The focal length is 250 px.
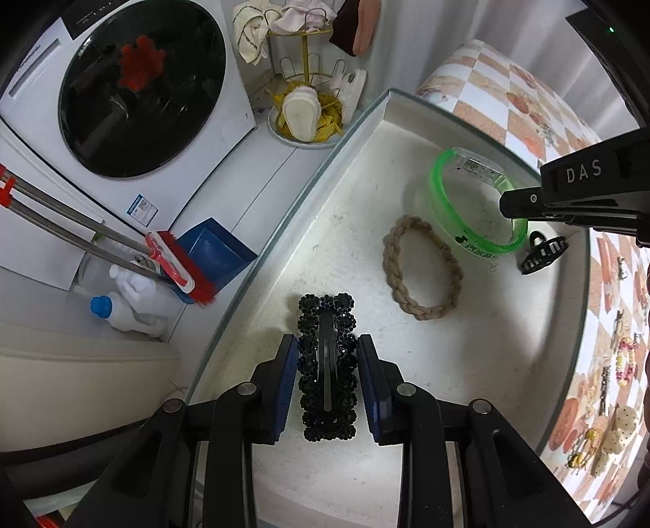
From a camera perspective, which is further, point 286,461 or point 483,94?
point 483,94

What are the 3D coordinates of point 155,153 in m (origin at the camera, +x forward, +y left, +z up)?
(0.499, 0.466, 0.335)

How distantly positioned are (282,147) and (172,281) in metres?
0.62

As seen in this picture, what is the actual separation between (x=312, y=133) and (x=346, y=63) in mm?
322

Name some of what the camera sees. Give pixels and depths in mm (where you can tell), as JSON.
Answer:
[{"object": "bangle", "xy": [439, 202]}, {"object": "bottle", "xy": [127, 310], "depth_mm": 523}, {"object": "washing machine", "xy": [142, 89]}, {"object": "shoe rack", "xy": [306, 59]}, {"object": "braided beige bracelet", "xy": [422, 267]}, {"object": "black beaded hair clip", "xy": [327, 365], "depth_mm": 119}]

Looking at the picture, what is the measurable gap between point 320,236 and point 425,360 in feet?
0.32

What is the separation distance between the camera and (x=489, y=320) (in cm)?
13.7

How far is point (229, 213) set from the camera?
0.78 meters

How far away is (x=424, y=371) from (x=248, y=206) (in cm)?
78.9

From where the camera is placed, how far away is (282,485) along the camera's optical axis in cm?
11.5

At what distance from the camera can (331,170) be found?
13.9 centimetres

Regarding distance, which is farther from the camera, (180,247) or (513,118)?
(180,247)

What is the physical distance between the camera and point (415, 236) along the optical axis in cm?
14.8

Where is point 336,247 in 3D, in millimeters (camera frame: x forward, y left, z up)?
(149, -5, 18)

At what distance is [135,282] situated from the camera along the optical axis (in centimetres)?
51.3

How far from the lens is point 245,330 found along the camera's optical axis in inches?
5.36

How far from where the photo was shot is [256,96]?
92.0 centimetres

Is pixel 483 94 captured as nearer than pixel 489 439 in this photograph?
No
